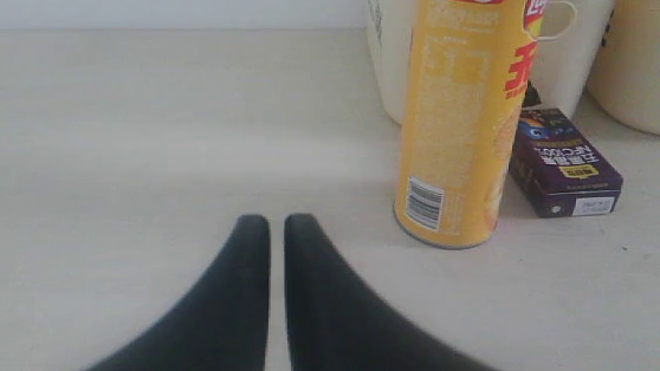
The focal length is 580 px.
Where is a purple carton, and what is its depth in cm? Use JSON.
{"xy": [563, 176], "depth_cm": 37.2}
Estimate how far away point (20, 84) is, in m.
0.577
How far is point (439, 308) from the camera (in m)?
0.328
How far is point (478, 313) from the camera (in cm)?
32.4
